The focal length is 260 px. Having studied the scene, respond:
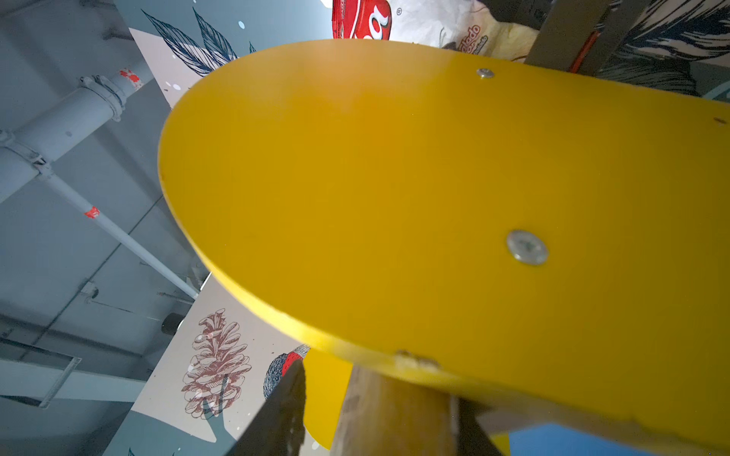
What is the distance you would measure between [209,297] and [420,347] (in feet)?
2.85

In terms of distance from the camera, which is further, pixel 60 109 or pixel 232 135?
pixel 60 109

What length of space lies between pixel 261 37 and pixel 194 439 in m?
0.79

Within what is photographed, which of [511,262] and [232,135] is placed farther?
[232,135]

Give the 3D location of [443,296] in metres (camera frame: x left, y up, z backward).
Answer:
(-0.019, -0.016, -0.060)

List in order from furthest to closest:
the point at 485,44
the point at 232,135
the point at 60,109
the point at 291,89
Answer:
the point at 60,109, the point at 485,44, the point at 291,89, the point at 232,135

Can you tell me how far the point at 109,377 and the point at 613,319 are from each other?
3170 millimetres

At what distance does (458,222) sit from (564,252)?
2.9 cm

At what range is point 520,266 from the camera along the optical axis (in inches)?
2.65

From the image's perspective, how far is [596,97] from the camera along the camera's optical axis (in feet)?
0.48

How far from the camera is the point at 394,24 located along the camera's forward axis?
0.829ft

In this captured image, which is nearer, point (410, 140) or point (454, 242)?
point (454, 242)

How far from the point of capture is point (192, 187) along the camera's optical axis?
7.5 cm

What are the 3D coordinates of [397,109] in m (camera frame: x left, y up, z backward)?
(-0.015, 0.048, -0.114)

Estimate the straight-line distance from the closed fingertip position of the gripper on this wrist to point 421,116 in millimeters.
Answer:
99

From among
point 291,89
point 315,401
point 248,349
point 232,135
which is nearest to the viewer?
point 232,135

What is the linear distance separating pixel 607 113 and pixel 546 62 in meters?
0.07

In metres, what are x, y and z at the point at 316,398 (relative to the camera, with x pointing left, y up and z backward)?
(0.084, -0.292, -0.461)

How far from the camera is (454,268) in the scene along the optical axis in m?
0.07

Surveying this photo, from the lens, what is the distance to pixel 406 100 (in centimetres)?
12.1

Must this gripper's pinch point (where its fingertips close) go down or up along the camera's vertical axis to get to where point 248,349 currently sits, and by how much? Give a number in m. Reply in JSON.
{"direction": "down", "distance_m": 0.263}

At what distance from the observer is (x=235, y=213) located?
71mm

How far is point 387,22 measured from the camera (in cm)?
25.6

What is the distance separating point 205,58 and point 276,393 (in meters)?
0.54

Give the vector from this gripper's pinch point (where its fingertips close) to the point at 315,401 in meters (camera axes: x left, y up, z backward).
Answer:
(0.087, -0.244, -0.364)

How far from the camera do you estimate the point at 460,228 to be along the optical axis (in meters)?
0.07

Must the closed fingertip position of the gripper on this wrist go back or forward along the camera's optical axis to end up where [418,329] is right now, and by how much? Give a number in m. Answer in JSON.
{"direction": "back", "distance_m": 0.040}
